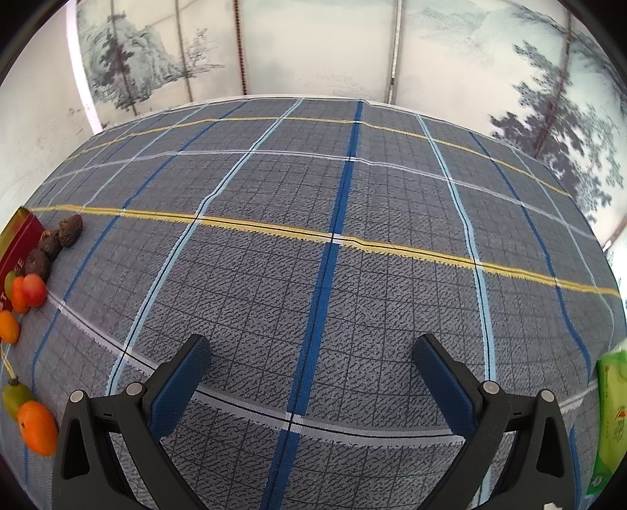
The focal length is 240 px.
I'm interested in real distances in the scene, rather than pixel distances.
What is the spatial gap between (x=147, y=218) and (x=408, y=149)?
0.901ft

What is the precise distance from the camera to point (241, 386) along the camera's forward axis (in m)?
0.099

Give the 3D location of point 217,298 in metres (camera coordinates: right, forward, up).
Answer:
(-0.053, 0.127, -0.018)

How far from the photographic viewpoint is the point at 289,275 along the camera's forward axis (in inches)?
5.36

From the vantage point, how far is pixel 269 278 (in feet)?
0.443

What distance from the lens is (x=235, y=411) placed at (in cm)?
9.2

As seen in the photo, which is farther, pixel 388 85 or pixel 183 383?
pixel 388 85

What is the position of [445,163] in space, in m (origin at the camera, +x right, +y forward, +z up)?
(0.149, 0.223, 0.115)

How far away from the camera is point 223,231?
15.8 centimetres

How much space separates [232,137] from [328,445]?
308 mm

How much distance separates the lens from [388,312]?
12.2 cm

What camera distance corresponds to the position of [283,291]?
130mm

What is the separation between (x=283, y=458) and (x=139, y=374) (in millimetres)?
88

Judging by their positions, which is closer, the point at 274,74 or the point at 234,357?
the point at 234,357

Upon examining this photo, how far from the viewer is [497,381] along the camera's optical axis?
0.093 metres

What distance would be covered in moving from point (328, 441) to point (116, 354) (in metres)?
0.128

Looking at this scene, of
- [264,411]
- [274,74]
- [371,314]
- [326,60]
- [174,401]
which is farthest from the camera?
[274,74]

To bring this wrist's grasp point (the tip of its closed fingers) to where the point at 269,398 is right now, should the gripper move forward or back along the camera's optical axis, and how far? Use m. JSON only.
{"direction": "back", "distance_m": 0.032}

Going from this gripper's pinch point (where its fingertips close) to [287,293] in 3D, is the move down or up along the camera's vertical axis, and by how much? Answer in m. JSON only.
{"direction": "up", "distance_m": 0.022}

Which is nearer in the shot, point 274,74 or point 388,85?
point 388,85

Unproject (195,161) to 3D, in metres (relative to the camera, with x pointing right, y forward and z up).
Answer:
(-0.128, 0.223, 0.115)

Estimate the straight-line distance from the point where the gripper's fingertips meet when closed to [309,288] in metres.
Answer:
0.025

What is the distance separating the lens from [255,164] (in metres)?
0.210

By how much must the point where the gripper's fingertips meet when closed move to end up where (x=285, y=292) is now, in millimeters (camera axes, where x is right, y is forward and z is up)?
(-15, 0, 23)

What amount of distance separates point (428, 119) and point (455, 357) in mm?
387

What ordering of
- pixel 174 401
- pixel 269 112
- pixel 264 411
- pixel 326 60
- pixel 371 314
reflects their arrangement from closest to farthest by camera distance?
pixel 174 401 < pixel 264 411 < pixel 371 314 < pixel 269 112 < pixel 326 60

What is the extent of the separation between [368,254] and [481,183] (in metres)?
0.182
